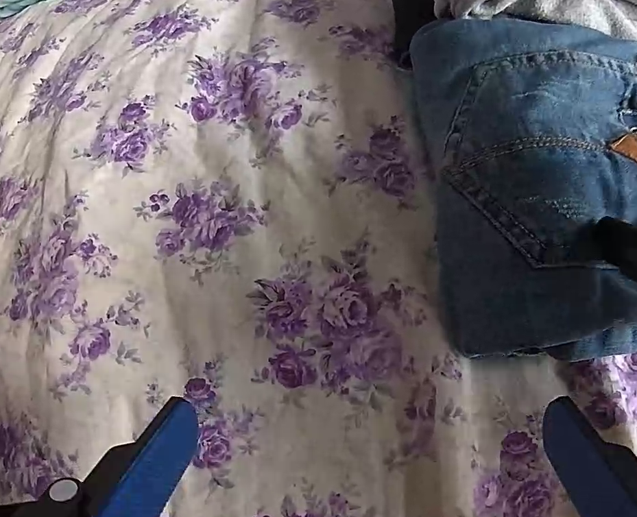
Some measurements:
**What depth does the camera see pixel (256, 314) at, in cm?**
18.6 cm

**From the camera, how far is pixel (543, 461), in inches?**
5.6 in

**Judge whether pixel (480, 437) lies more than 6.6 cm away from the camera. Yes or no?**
yes

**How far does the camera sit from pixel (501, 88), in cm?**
16.0 cm

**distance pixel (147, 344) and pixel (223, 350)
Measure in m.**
0.038 m

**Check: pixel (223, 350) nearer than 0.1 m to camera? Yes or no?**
no

